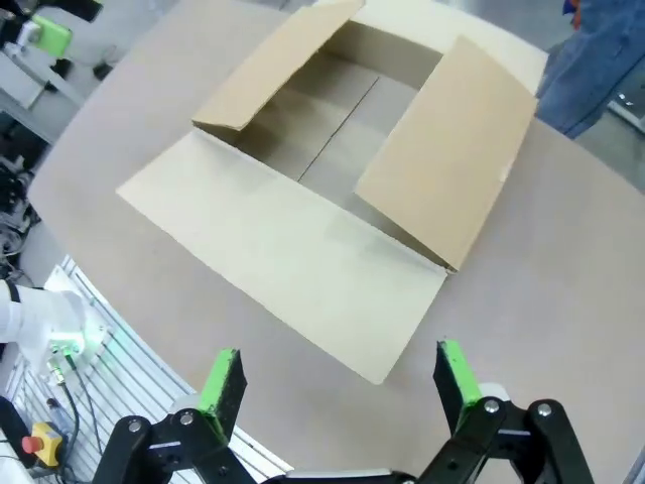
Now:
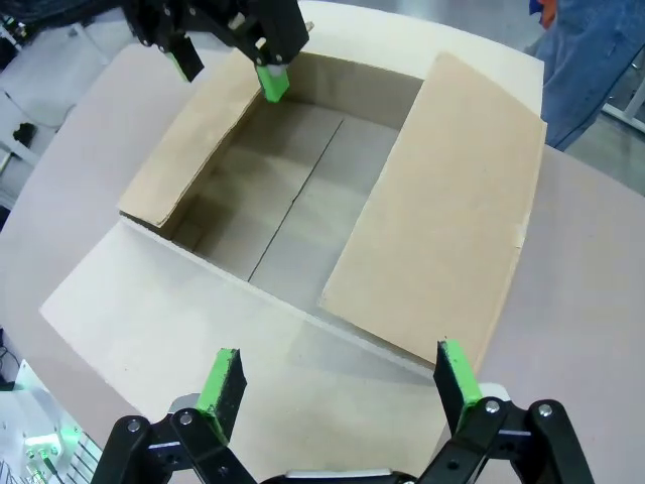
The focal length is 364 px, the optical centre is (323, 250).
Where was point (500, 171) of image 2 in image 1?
[492, 126]
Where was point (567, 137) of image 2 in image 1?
[575, 127]
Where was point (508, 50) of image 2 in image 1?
[518, 41]
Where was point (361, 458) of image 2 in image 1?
[370, 310]
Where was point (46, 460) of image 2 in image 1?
[68, 357]
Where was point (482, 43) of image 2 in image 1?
[497, 32]
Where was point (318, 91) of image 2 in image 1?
[361, 53]
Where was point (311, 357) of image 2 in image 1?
[340, 237]
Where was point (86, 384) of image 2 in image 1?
[130, 274]
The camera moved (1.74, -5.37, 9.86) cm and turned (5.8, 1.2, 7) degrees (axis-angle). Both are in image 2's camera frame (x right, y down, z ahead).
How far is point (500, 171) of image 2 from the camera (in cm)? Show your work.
In image 1: (492, 126)
Lens distortion: too large to triangulate
Estimated depth: about 25.5 cm
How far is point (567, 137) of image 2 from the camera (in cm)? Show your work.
In image 1: (575, 127)
Lens distortion: too large to triangulate
Estimated depth: about 79.9 cm
